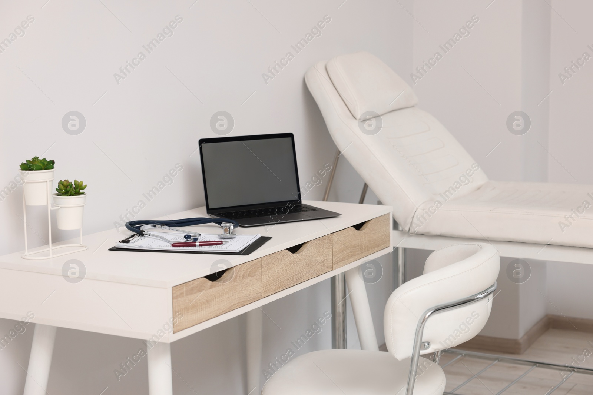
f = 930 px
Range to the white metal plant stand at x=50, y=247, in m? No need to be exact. Maybe 1.72 meters.
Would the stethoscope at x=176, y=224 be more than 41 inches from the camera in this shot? Yes.
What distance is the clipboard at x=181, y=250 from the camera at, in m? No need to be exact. 1.75 meters, roughly.
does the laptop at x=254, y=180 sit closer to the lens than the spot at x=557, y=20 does Yes.
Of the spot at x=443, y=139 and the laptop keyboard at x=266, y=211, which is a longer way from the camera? The spot at x=443, y=139 is further away.
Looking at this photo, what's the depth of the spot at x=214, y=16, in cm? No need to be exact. Its depth is about 221 centimeters.
